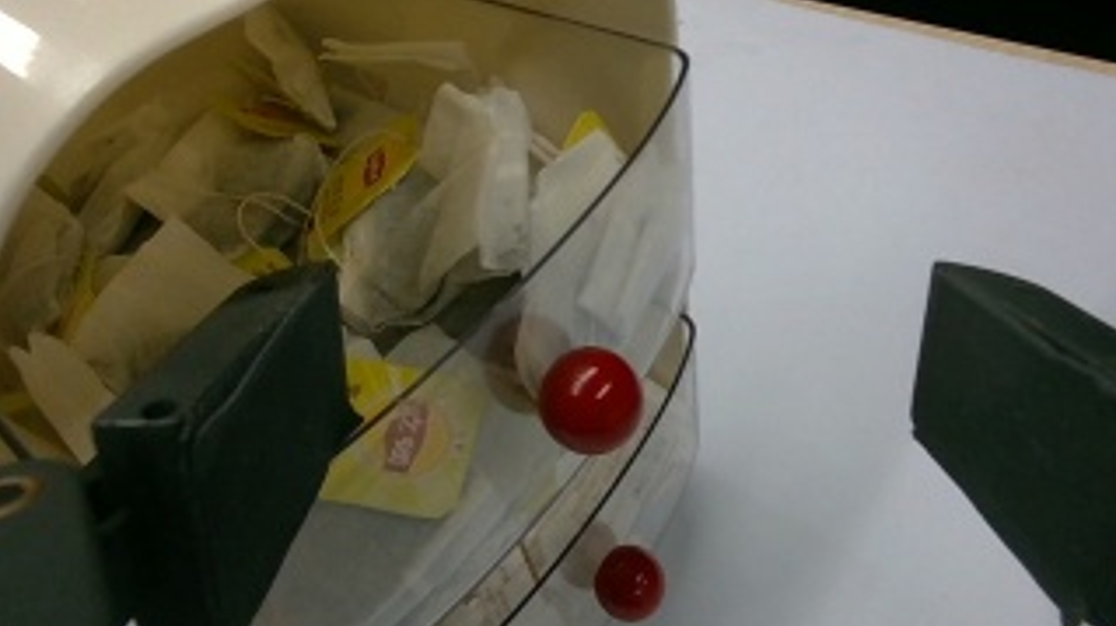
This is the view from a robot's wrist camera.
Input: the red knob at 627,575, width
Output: 1.7 centimetres
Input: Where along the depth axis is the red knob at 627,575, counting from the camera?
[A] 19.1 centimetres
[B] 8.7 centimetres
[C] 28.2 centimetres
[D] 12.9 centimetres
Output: A
